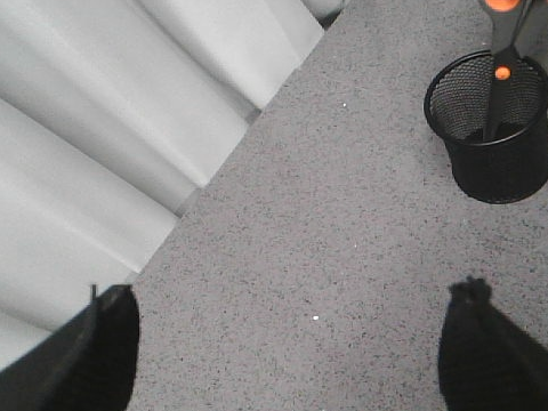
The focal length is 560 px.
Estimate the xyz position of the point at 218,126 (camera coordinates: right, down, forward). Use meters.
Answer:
(-0.060, -0.086, 0.603)

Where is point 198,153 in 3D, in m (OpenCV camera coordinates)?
(-0.080, -0.055, 0.594)

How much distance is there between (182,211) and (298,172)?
0.139 m

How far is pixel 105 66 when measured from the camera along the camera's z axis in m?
0.470

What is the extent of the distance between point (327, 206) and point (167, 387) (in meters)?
0.219

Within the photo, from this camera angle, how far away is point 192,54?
1.868 ft

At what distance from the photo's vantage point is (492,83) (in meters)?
0.403

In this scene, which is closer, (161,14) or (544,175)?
(544,175)

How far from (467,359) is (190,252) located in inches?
19.68

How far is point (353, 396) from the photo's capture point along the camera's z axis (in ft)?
1.463

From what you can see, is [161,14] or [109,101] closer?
[109,101]

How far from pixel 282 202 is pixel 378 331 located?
16.7 cm

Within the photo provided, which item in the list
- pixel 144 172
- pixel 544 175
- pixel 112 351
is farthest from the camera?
pixel 144 172

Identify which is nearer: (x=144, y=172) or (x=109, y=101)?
(x=109, y=101)

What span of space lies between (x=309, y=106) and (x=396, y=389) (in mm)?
311

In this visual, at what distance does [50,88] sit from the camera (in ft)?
1.534

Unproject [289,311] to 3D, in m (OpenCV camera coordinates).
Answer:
(0.014, 0.093, 0.506)

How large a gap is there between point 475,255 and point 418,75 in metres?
0.210

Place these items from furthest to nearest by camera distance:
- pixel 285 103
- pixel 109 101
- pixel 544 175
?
pixel 285 103 > pixel 109 101 > pixel 544 175

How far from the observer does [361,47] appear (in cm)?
62.7

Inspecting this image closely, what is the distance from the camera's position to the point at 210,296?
54.9 centimetres

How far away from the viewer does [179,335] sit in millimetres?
543

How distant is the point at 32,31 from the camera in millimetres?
424
